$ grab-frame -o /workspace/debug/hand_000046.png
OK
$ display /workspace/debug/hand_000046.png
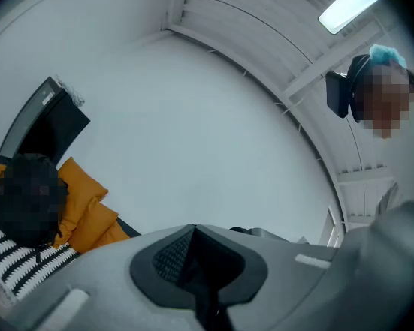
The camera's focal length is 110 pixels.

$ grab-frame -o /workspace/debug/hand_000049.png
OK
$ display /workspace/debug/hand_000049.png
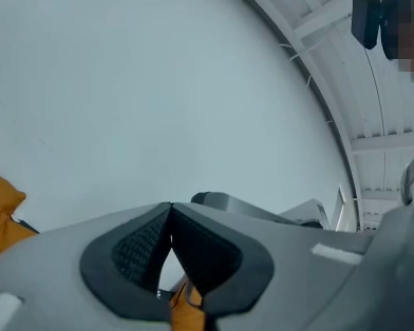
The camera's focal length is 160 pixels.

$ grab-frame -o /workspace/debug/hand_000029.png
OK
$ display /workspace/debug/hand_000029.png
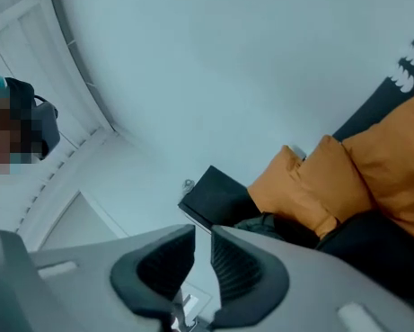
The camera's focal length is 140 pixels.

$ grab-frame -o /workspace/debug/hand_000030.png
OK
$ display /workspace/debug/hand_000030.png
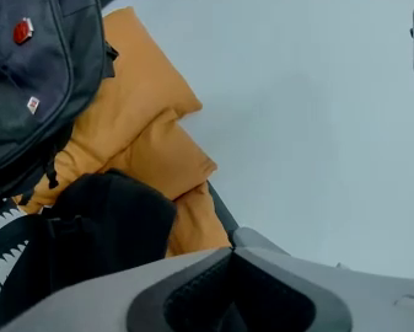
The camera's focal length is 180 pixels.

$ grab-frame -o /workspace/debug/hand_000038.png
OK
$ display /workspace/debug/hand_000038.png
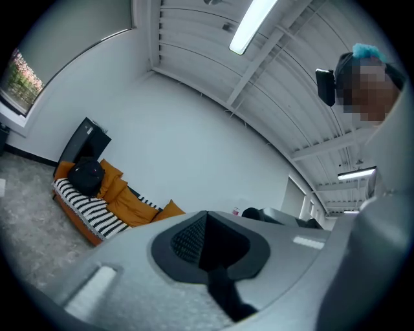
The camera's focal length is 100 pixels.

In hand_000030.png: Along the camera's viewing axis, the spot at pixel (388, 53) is 53 cm out.
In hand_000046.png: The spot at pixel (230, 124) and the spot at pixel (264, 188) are 86 cm apart.
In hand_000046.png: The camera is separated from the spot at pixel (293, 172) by 154 cm.
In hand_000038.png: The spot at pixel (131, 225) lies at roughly 97 cm from the camera.
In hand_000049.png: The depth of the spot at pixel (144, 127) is 77 cm.
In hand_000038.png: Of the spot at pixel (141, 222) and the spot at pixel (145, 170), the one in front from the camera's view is the spot at pixel (141, 222).
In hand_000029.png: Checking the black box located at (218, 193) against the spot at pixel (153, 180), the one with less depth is the black box located at (218, 193).
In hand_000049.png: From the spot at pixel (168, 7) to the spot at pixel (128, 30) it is 41 cm.
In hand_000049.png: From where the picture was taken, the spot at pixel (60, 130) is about 53 cm away.
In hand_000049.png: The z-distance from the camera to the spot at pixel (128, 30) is 64 cm.
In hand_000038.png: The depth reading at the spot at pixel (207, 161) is 187 cm.
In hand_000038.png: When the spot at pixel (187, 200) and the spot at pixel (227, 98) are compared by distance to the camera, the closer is the spot at pixel (187, 200).
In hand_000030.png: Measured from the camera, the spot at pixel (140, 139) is 51 cm away.
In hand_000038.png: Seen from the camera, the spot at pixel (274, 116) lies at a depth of 185 cm.
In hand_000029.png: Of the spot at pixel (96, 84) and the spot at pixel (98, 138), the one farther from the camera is the spot at pixel (98, 138).
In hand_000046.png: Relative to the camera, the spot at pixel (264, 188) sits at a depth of 130 cm.
